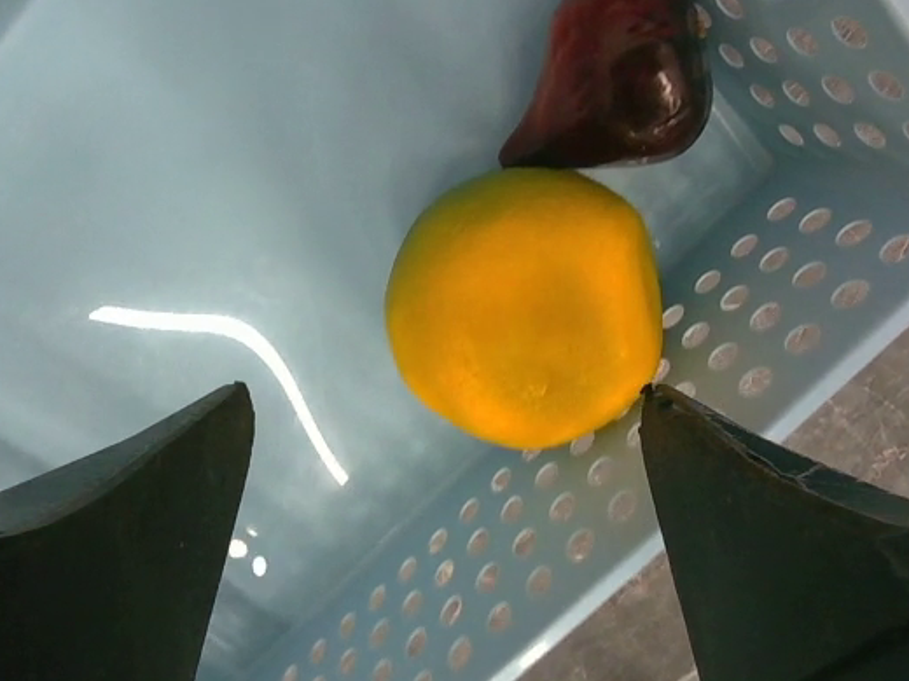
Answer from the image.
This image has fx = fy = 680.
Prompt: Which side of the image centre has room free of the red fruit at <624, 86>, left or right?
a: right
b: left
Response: b

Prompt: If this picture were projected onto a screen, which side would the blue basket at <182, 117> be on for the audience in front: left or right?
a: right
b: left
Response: b

